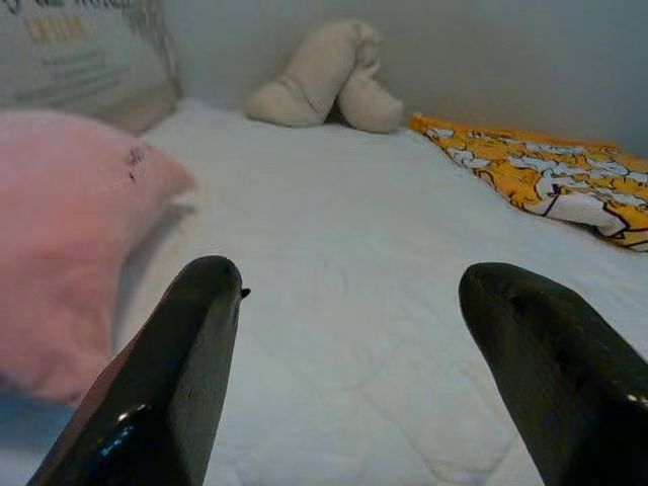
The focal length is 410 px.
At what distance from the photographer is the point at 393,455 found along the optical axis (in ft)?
1.027

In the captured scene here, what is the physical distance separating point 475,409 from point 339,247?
28.0 cm

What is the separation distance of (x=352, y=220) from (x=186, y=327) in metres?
0.597

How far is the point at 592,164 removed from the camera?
1.222m

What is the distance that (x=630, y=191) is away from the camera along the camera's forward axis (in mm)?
1001

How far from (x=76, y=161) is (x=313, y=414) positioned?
0.305 m

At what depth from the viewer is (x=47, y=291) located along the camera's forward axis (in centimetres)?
27.1

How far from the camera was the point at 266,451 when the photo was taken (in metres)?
0.306

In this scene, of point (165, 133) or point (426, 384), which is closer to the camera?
point (426, 384)

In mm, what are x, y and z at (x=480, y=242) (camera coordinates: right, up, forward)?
(248, -5, 647)

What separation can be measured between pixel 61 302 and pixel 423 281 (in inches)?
15.32

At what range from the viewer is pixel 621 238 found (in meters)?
0.679

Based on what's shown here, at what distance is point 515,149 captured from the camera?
49.31 inches

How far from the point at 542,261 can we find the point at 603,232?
0.574 feet

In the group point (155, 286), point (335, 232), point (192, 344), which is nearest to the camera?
point (192, 344)

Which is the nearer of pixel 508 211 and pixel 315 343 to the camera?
pixel 315 343

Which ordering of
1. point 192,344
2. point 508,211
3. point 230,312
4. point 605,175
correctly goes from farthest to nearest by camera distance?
point 605,175 → point 508,211 → point 230,312 → point 192,344

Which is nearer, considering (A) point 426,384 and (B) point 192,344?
(B) point 192,344

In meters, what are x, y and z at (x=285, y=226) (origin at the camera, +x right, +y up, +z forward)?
(-0.055, 0.020, 0.611)

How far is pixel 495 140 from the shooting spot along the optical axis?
1.329 metres

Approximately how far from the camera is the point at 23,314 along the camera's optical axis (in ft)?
0.831

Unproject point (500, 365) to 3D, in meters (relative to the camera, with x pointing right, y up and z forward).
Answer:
(0.037, -0.026, 0.086)
